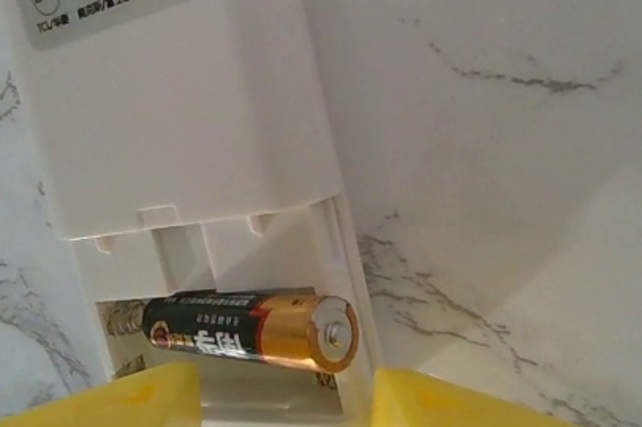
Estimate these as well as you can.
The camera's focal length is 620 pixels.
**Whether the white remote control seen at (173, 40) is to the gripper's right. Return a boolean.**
False

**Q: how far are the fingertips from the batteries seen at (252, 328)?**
12 mm

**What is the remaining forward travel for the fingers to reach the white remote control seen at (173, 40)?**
20 mm

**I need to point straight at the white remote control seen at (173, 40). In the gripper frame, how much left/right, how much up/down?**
Left: 17 mm, then up: 49 mm

